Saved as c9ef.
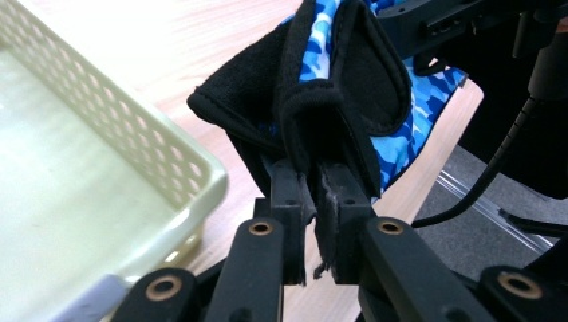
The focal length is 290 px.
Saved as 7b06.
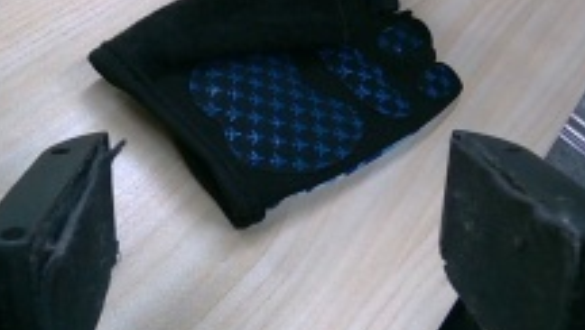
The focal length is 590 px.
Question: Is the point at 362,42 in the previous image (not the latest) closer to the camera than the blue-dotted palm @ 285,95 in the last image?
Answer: yes

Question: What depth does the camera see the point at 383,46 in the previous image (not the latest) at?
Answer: approximately 0.120 m

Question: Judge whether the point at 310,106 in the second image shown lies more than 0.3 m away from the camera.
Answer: no

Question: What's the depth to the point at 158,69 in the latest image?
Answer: approximately 0.165 m

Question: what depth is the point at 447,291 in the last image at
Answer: approximately 0.179 m

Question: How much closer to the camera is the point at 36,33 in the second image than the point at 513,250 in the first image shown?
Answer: 0.940 m

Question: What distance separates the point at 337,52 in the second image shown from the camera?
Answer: approximately 0.199 m

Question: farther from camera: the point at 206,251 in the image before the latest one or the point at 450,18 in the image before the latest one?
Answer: the point at 206,251 in the image before the latest one

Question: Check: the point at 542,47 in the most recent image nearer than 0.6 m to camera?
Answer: yes

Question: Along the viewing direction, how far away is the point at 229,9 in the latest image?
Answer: approximately 0.183 m

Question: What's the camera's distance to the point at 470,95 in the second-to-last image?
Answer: approximately 0.437 m

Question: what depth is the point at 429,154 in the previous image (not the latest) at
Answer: approximately 0.330 m

